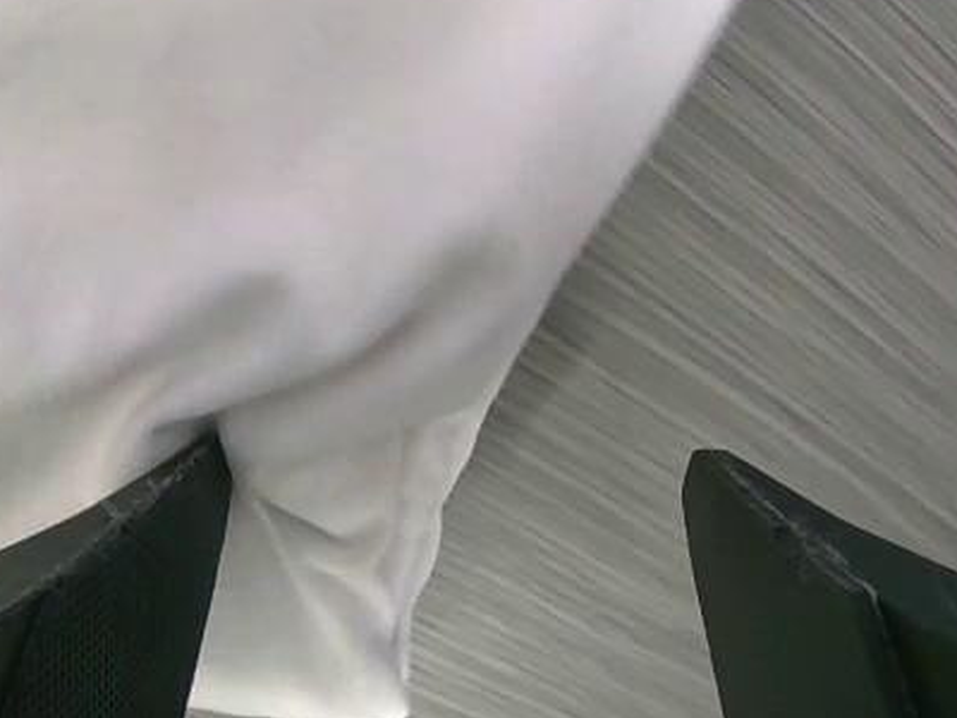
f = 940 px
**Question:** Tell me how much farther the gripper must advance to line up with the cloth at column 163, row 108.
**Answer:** Around 4 centimetres to go.

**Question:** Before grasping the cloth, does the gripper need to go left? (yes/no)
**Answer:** Yes

